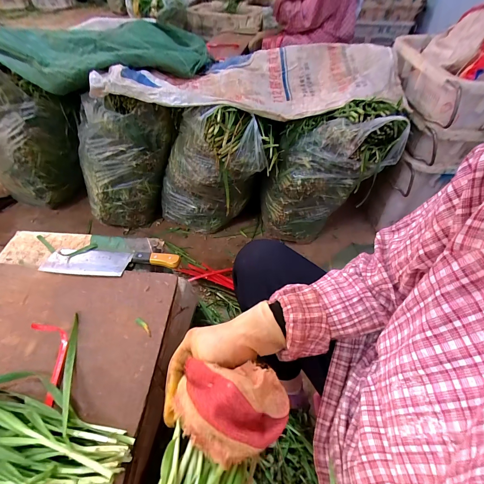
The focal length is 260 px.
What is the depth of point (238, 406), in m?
0.260
